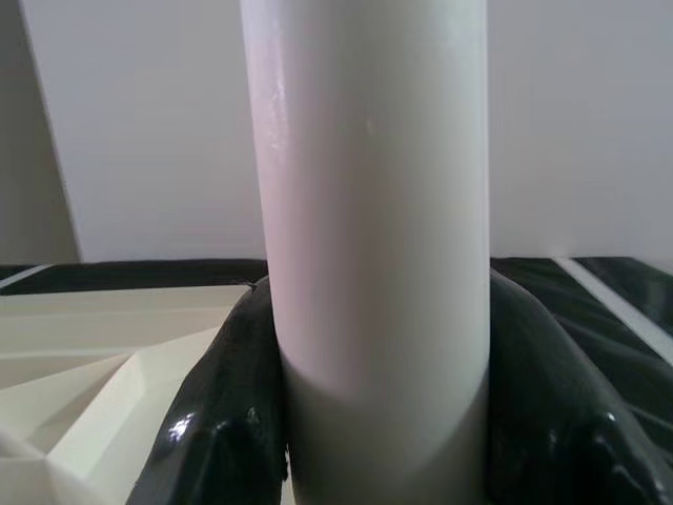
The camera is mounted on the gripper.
Estimate how far the point at column 57, row 467 lies from the point at column 248, row 369 in the physical scene. -> Somewhere around 21.8 centimeters.
What is the true 3D distance from the point at column 73, row 241 to the point at column 242, row 371? -> Somewhere around 74.1 centimeters.
Depth estimate for the point at column 57, row 467, please. -> The point at column 57, row 467 sits about 21.2 centimeters away.
depth from camera for the point at column 248, row 369 -> Its depth is about 6.1 centimeters.
